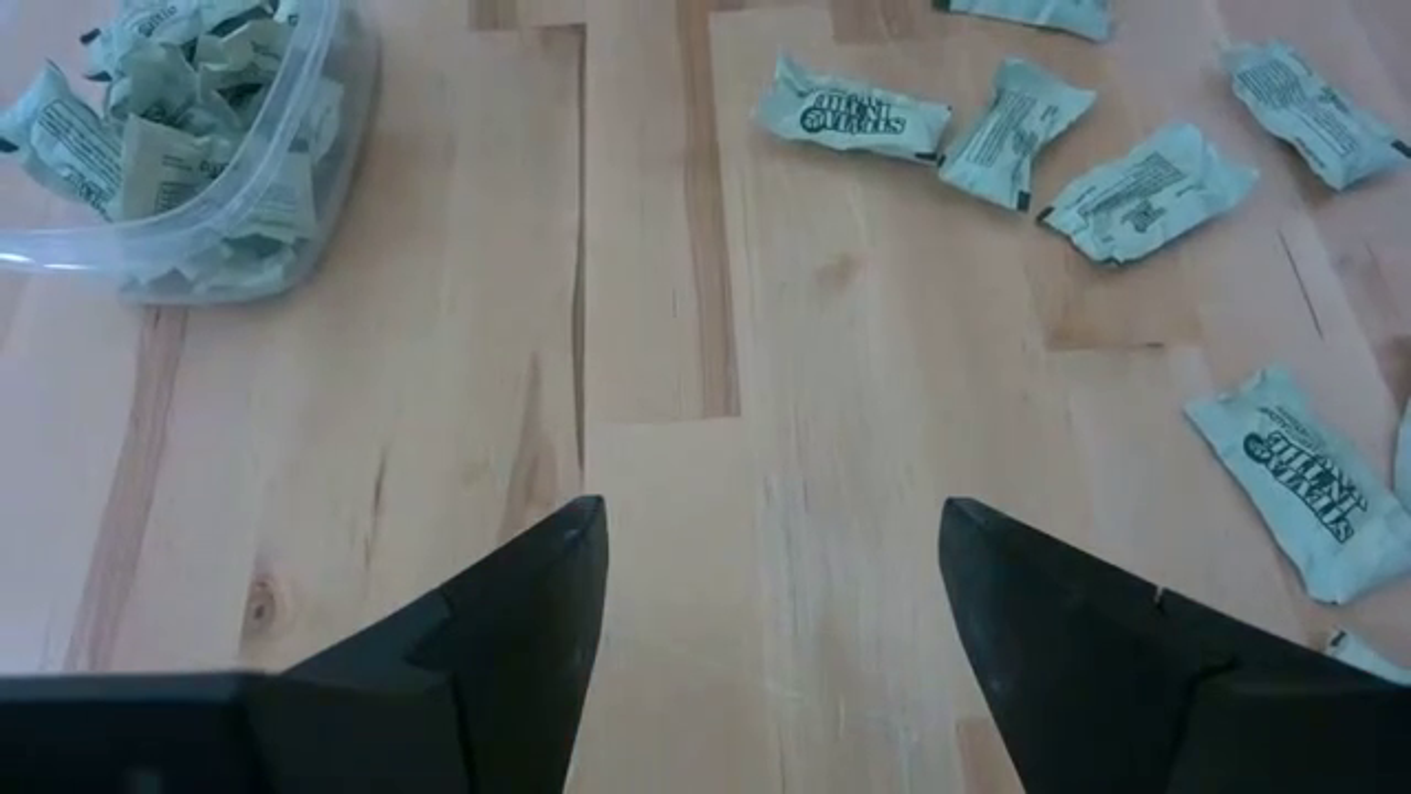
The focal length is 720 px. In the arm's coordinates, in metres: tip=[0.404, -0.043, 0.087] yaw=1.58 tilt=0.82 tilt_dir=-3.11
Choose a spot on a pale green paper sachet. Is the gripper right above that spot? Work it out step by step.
Pale green paper sachet: at (1154, 195)
Spot straight below the gripper: (761, 619)
Offset right in the image ≈ 0.121 m
Offset up in the image ≈ 0.121 m
Image right, in the arm's axes = (cos(yaw), sin(yaw)) = (cos(1.58), sin(1.58)) = (-0.009, 1.000)
Image up, in the arm's axes = (-sin(yaw), cos(yaw)) = (-1.000, -0.009)
Move = offset right * image right + offset up * image up = 0.121 * (-0.009, 1.000) + 0.121 * (-1.000, -0.009) = (-0.122, 0.120) m
Target = tip + move = (0.404, -0.043) + (-0.122, 0.120) = (0.282, 0.077) m
Length of the move = sqrt((-0.122)^2 + 0.120^2) = 0.171 m
Lined up (within 0.02 m)? 0.171 >= 0.02, so no
